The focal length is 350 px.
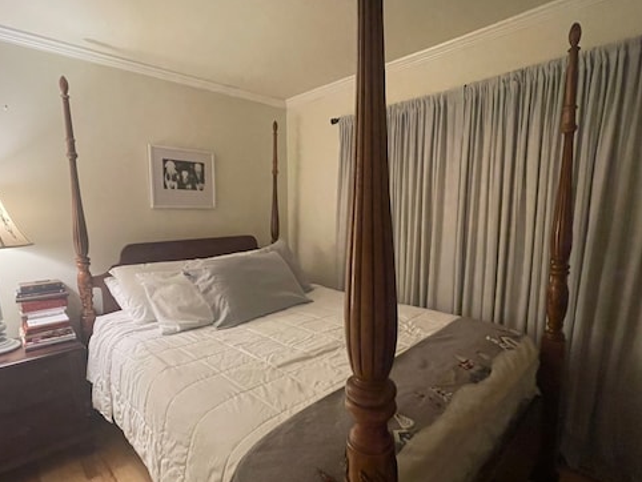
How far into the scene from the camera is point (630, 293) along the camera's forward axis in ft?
5.49

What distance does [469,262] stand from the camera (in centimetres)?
221

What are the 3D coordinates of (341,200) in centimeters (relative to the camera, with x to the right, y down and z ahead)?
(16, -32, 286)

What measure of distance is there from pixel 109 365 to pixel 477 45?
2.69 m

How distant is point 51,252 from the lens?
6.59 ft

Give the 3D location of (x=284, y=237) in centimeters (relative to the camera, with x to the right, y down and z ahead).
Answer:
(-37, -2, 341)

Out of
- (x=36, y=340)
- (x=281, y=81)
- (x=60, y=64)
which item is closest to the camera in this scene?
(x=36, y=340)

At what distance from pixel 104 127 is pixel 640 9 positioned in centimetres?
290

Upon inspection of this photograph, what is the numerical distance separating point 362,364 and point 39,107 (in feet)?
7.94

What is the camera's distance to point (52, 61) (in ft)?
6.70

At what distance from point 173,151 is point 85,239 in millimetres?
905

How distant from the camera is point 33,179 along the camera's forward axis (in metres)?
1.96

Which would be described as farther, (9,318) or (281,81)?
(281,81)

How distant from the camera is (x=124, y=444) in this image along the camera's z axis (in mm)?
1894

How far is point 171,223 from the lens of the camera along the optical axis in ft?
8.41

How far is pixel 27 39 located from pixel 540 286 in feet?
10.3

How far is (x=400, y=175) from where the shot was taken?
8.30 ft

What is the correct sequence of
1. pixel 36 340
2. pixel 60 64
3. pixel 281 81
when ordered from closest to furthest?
pixel 36 340 → pixel 60 64 → pixel 281 81

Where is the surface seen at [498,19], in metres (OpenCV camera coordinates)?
(0.96, -1.20, 2.04)

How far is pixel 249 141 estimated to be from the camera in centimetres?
303

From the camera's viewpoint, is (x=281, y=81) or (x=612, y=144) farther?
(x=281, y=81)

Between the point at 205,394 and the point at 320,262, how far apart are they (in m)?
2.15

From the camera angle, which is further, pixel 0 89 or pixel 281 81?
pixel 281 81
